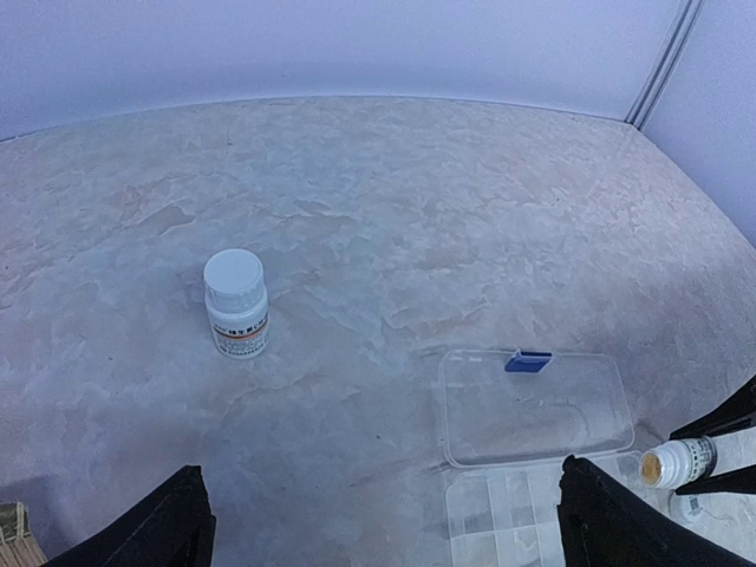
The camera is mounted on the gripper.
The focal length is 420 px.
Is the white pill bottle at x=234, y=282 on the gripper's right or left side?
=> My answer: left.
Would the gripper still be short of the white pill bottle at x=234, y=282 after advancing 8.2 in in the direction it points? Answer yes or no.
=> no
